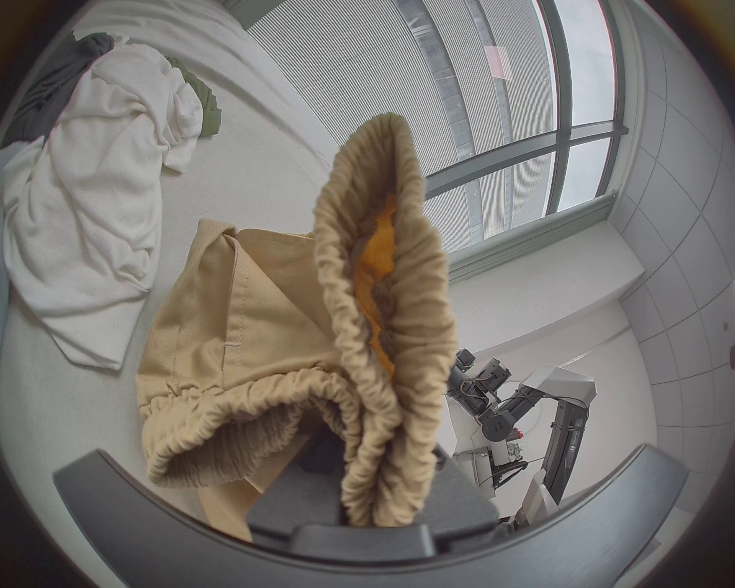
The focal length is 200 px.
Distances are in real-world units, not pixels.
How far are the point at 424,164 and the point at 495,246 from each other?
98.6 centimetres

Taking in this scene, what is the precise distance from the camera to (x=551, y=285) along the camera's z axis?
4.978 ft

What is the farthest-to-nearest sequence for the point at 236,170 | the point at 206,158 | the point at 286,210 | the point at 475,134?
the point at 475,134 → the point at 286,210 → the point at 236,170 → the point at 206,158

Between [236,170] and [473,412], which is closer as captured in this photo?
[236,170]

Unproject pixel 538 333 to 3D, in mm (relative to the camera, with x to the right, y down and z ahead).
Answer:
(1721, 389, 1606)

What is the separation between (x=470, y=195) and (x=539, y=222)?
81.9cm

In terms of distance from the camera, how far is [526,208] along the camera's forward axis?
145.7 cm

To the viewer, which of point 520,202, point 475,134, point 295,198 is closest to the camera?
point 295,198

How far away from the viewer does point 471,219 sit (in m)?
1.503

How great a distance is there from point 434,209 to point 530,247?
1.193m

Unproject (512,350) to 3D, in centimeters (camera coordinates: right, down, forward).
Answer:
(173.2, 66.1, 200.6)

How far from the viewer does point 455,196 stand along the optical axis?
1.305 metres

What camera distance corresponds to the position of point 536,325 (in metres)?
1.497

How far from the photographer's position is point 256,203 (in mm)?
231

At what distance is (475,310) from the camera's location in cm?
180.6

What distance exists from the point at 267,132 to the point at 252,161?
12.2cm

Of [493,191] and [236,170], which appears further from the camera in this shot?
[493,191]

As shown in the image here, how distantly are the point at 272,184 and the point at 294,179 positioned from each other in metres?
0.084

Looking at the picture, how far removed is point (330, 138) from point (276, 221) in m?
0.779

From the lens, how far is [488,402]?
0.331 m

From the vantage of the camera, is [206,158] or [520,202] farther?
[520,202]

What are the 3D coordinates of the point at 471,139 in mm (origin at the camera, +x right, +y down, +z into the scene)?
(688, -1021, 1006)

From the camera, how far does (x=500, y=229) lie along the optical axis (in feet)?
5.372
